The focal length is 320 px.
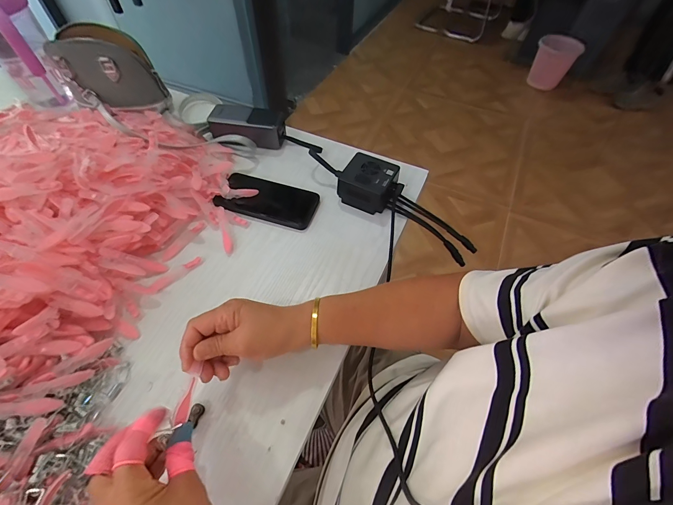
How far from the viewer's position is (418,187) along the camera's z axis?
580 mm

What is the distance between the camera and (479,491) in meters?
0.209

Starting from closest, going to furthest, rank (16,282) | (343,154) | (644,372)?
(644,372) < (16,282) < (343,154)

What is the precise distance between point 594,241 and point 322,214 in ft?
6.212

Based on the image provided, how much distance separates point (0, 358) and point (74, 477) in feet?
0.433

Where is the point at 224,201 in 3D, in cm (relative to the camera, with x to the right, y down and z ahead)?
(-17.8, -8.2, 50.3)

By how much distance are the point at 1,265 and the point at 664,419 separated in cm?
56.8

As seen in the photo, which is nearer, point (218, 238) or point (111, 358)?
point (111, 358)

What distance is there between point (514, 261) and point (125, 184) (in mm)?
1688

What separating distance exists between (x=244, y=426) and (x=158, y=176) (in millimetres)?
372

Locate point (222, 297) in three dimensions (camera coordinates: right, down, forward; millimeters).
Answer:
(-149, 59, 415)

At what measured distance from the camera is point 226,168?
53.8 centimetres

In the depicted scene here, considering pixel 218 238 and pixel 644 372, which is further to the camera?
pixel 218 238

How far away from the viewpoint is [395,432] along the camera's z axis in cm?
33.1

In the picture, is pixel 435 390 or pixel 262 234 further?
pixel 262 234

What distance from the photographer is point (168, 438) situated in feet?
0.900

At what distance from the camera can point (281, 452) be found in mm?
317

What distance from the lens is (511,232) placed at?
163.5 centimetres

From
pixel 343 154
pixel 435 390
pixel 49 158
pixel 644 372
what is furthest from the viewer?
pixel 343 154

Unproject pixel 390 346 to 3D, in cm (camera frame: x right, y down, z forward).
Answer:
(6.3, 10.8, 36.6)

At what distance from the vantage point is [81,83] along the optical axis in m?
0.577

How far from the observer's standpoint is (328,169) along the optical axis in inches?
20.50

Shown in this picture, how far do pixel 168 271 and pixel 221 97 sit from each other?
1948 mm
